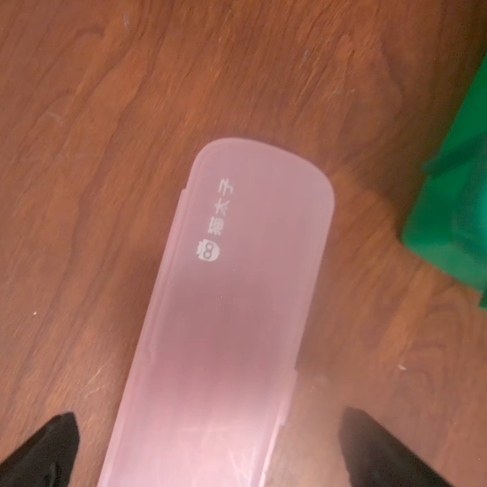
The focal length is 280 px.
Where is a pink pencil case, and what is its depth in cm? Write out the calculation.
Position in the image: (213, 375)
Edge pixels: (146, 315), (295, 358)
Apparent size = √((295 − 146)² + (358 − 315)²) = 155 px
Physical size ≈ 7.4 cm
Depth = focal length × physical size ÷ apparent size = 280 × 7.4 ÷ 155 = 13.4 cm
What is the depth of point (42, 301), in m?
0.148
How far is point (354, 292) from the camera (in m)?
0.156
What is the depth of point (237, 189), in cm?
13.7
